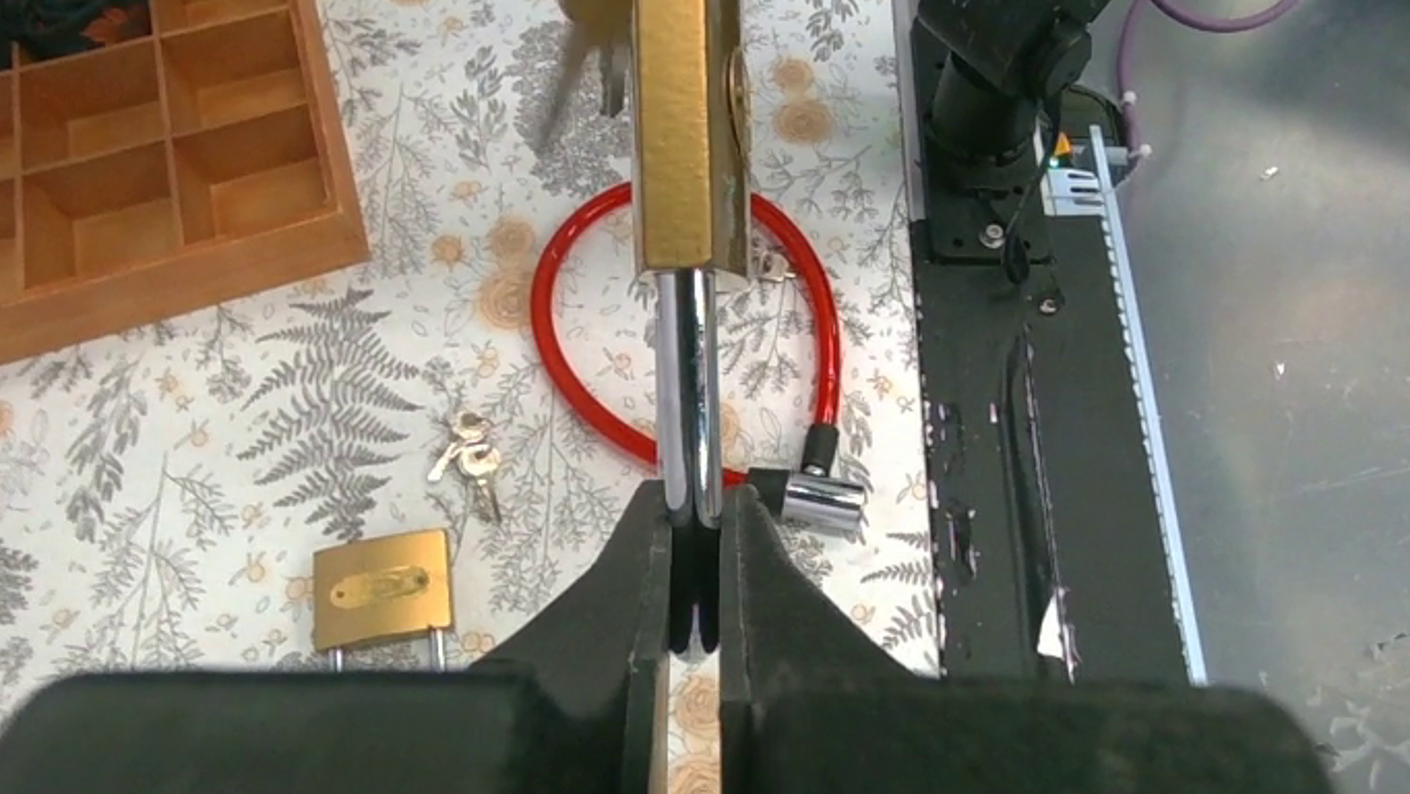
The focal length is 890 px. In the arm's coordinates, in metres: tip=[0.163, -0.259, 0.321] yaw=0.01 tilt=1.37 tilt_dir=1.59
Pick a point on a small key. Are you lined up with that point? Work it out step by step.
Small key: pixel (478, 462)
Spot straight below the gripper: (698, 496)
Gap right in the picture ≈ -0.131 m
Gap up in the picture ≈ 0.137 m
Picture right, in the arm's axes = (cos(yaw), sin(yaw)) = (cos(0.01), sin(0.01)) = (1.000, 0.010)
Picture up, in the arm's axes = (-sin(yaw), cos(yaw)) = (-0.010, 1.000)
Move = gap right × picture right + gap up × picture up = -0.131 × (1.000, 0.010) + 0.137 × (-0.010, 1.000) = (-0.132, 0.136) m
New position = tip + move = (0.163, -0.259) + (-0.132, 0.136) = (0.031, -0.123) m
Length of the move = √((-0.132)² + 0.136²) = 0.190 m
Lined up (within 0.02 m)? 0.190 ≥ 0.02, so no
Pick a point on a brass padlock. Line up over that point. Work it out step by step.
Brass padlock: pixel (381, 579)
Spot straight below the gripper: (698, 496)
Gap right in the picture ≈ -0.167 m
Gap up in the picture ≈ 0.069 m, ignoring height (the point only appears below the landing spot because of the viewpoint)
Picture right, in the arm's axes = (cos(yaw), sin(yaw)) = (cos(0.01), sin(0.01)) = (1.000, 0.010)
Picture up, in the arm's axes = (-sin(yaw), cos(yaw)) = (-0.010, 1.000)
Move = gap right × picture right + gap up × picture up = -0.167 × (1.000, 0.010) + 0.069 × (-0.010, 1.000) = (-0.168, 0.067) m
New position = tip + move = (0.163, -0.259) + (-0.168, 0.067) = (-0.005, -0.192) m
Length of the move = √((-0.168)² + 0.067²) = 0.181 m
Already lined up (within 0.02 m)? 0.181 ≥ 0.02, so no
